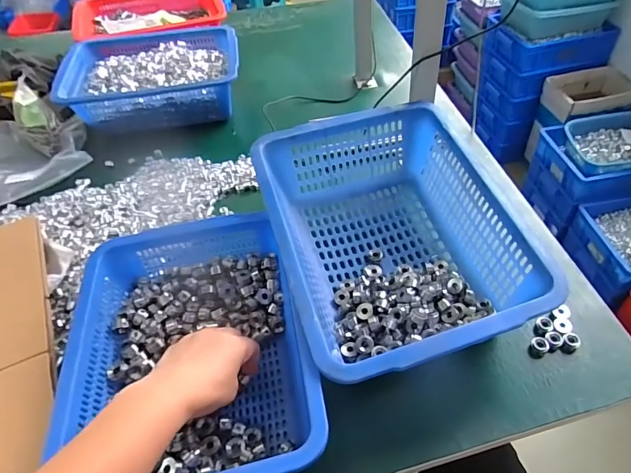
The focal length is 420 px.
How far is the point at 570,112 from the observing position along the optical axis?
1.54m

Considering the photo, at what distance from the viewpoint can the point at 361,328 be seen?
46.9cm

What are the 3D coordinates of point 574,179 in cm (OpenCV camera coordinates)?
(89.0, -19.6, 136.9)

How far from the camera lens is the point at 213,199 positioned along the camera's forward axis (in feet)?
2.32

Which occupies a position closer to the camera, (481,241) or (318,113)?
(481,241)

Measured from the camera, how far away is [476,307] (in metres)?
0.49

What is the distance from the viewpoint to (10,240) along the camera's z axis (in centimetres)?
62.4

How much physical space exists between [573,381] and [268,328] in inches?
13.88

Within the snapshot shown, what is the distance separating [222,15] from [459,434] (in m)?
0.96

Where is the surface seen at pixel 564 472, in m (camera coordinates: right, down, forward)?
(0.670, 0.638, 1.031)

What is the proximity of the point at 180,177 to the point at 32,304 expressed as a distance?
27.5 centimetres

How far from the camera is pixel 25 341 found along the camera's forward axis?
1.738 feet

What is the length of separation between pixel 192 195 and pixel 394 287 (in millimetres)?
371

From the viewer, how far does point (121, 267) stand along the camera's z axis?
1.752 ft

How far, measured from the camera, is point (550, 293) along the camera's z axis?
0.40 meters

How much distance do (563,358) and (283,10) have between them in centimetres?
112.0

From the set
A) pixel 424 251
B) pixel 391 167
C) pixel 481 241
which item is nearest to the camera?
pixel 481 241

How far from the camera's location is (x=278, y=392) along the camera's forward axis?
474 mm

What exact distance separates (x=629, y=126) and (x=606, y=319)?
145.3 centimetres

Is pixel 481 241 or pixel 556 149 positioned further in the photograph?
pixel 556 149

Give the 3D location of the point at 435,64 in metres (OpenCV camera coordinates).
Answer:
(0.166, -0.234, 0.577)

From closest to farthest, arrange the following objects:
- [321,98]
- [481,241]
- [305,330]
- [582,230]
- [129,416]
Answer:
1. [129,416]
2. [305,330]
3. [481,241]
4. [321,98]
5. [582,230]

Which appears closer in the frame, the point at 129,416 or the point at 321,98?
the point at 129,416
